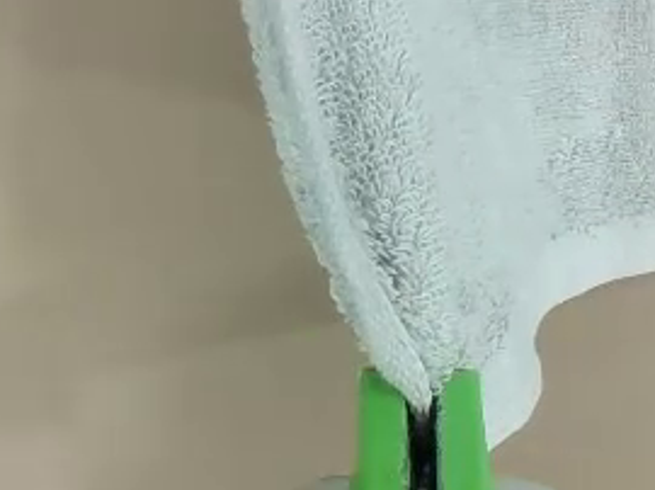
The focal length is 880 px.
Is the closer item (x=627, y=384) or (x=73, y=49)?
(x=73, y=49)

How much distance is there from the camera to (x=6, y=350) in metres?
0.258

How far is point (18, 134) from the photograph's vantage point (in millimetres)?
231

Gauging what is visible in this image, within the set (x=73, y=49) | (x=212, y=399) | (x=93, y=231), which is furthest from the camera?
(x=212, y=399)

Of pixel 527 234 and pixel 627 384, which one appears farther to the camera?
pixel 627 384

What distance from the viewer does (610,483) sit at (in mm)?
295

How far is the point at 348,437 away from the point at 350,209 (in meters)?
0.162

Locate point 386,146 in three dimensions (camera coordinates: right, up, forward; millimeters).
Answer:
(9, 15, 131)

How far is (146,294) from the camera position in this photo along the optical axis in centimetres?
25.3

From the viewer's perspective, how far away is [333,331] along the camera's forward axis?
0.261 meters

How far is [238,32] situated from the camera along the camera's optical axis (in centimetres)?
22.4

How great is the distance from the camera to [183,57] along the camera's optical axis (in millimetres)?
226

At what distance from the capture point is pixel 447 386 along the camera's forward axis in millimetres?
136

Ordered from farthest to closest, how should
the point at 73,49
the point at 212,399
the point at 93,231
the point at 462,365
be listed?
the point at 212,399 → the point at 93,231 → the point at 73,49 → the point at 462,365

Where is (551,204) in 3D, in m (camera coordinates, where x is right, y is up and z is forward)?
(0.065, 0.011, 0.248)

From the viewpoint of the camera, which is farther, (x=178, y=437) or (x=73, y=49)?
(x=178, y=437)

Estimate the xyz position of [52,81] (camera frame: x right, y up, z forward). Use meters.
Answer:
(-0.074, 0.043, 0.226)

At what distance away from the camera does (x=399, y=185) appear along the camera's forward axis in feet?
0.435

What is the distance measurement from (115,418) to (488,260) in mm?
168

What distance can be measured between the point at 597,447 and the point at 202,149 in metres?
0.166

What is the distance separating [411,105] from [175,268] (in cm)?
13.4

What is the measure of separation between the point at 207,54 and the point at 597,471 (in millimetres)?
192
